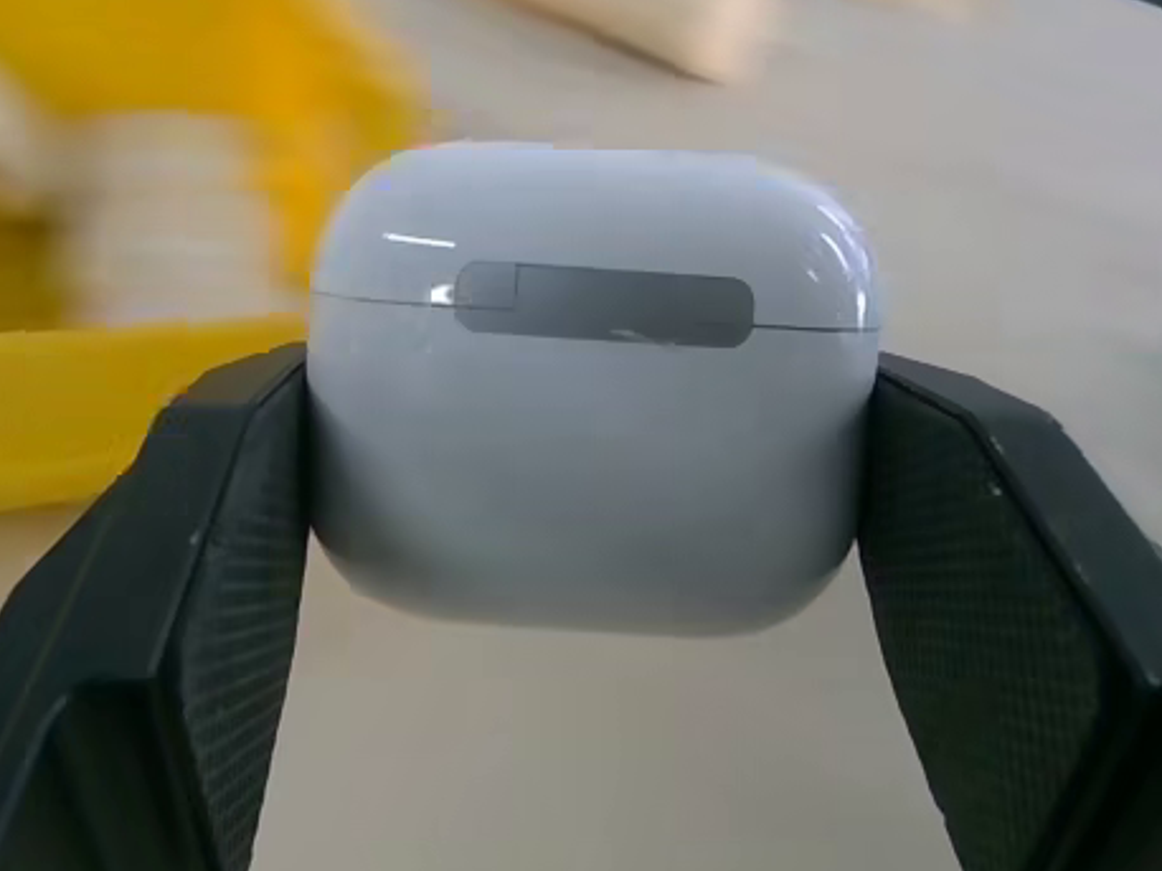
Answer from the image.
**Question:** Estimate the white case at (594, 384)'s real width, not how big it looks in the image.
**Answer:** 4.9 cm

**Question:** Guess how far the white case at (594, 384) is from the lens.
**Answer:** 8.6 cm

